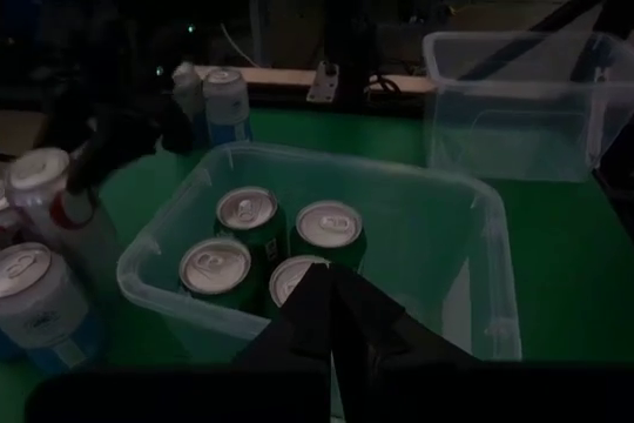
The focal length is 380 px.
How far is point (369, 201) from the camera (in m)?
0.358
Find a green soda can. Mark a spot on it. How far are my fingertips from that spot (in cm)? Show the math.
Where the fingertips would meet: pixel (324, 282), depth ≈ 11.0 cm
Green soda can: pixel (220, 276), depth ≈ 28.8 cm
Forward = object depth - fingertip depth = 28.8 - 11.0 = 17.8 cm
Right of the fingertips ≈ -6.3 cm
Down from the fingertips ≈ 2.7 cm
Total distance = √(forward² + right² + down²) = √(17.8² + (-6.3)² + 2.7²) = 19.1 cm
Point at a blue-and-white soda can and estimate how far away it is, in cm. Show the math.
Pixel: (224, 86)
Edges: (206, 108), (248, 102)
Apparent size = √((248 - 206)² + (108 - 102)²) = 42 px
True size ≈ 6.3 cm
Depth = focal length × true size / apparent size = 380 × 6.3 / 42 = 57.0 cm
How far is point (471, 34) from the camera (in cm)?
57.9
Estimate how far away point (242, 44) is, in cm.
285.8
